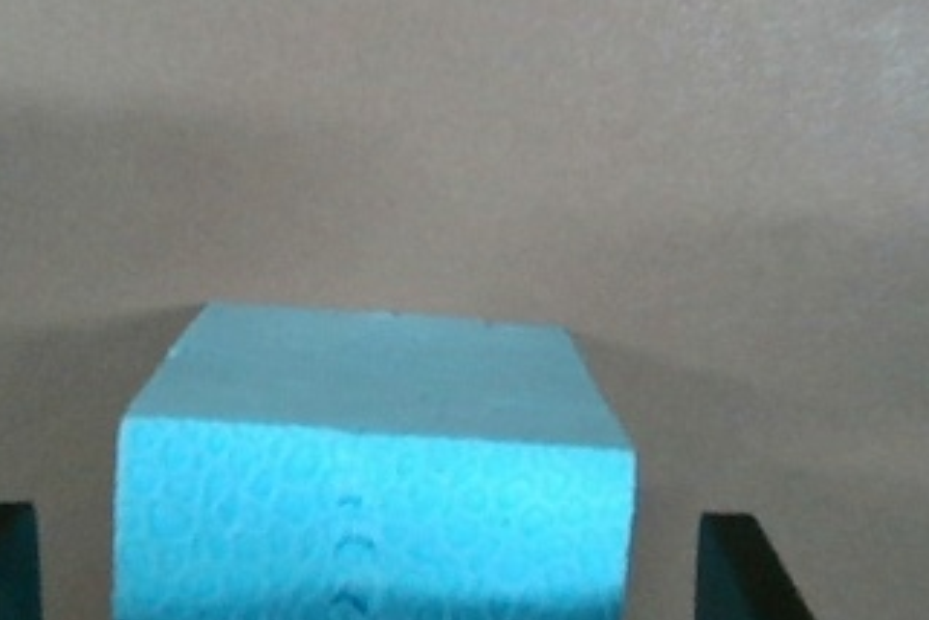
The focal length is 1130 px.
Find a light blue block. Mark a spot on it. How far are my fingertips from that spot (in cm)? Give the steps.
Where the fingertips would meet: at (370, 570), depth ≈ 16.4 cm
Light blue block: at (377, 502), depth ≈ 12.2 cm
Forward = object depth - fingertip depth = 12.2 - 16.4 = -4.2 cm
Right of the fingertips ≈ 0.4 cm
Down from the fingertips ≈ -2.4 cm
Total distance = sqrt(forward^2 + right^2 + down^2) = sqrt((-4.2)^2 + 0.4^2 + (-2.4)^2) = 4.9 cm
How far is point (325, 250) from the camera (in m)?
0.182
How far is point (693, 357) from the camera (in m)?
0.185
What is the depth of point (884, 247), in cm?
18.5
